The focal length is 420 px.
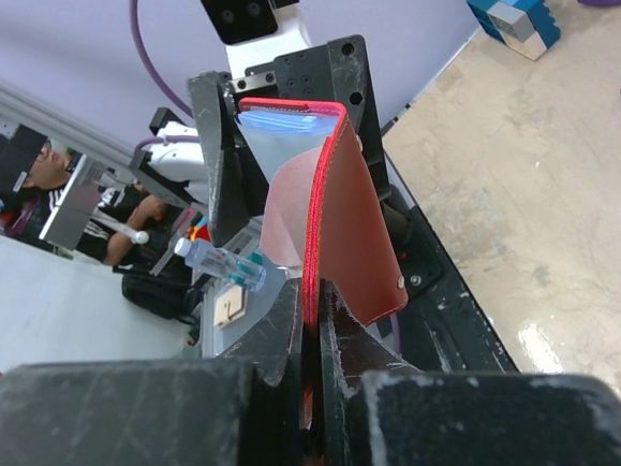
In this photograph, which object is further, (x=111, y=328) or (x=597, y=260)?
(x=111, y=328)

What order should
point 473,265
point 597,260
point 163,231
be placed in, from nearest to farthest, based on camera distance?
point 597,260
point 473,265
point 163,231

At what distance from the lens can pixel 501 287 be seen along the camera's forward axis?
1.449 ft

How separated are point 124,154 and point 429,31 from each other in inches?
21.84

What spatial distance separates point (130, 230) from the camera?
1600 millimetres

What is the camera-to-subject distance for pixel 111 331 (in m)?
2.662

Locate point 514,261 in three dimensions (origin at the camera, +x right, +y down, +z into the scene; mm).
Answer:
(216, 30, 442)

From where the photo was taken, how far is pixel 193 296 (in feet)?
9.739

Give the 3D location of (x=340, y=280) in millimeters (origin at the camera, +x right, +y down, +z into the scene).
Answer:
(11, 17, 152)

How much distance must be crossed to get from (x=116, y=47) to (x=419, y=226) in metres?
0.516

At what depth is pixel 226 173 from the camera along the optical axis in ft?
0.825

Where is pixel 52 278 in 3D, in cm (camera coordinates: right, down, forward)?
(-162.9, 28.7, 265.8)

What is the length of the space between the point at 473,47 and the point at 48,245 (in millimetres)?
2972

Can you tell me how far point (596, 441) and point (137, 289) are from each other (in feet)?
10.029

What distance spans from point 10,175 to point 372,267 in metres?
1.223

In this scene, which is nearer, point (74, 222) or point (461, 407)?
point (461, 407)

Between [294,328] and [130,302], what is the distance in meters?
3.088

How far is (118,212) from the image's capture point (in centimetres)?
168.4

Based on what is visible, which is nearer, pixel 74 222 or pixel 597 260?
pixel 597 260

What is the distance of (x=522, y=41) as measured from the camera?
513 millimetres

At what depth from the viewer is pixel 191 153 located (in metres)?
0.491

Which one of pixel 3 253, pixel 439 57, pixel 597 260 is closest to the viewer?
pixel 597 260

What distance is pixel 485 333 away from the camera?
432 mm
